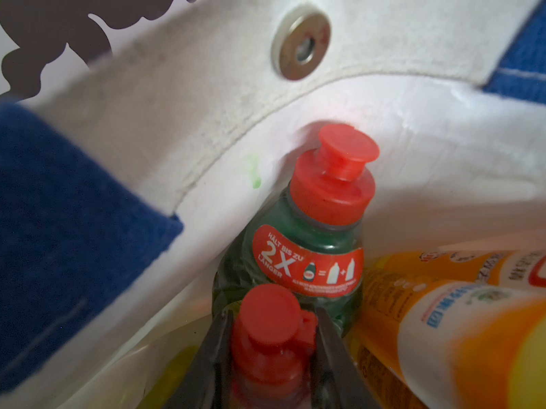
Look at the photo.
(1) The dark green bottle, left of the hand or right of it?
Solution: right
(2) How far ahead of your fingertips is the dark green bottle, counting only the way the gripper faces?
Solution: 0.012 m
